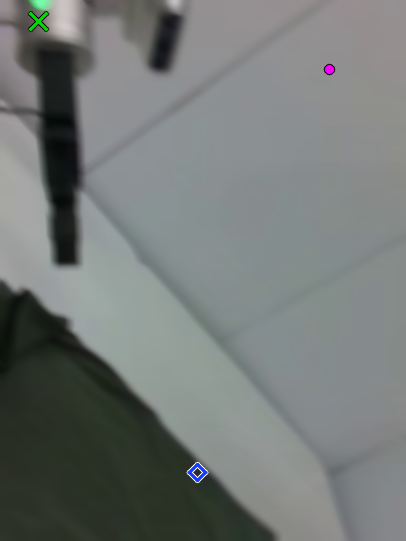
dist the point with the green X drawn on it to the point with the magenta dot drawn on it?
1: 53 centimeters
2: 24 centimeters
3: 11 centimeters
1
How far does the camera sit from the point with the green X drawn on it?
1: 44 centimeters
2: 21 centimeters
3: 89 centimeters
1
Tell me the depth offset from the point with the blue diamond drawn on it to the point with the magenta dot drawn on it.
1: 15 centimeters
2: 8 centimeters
1
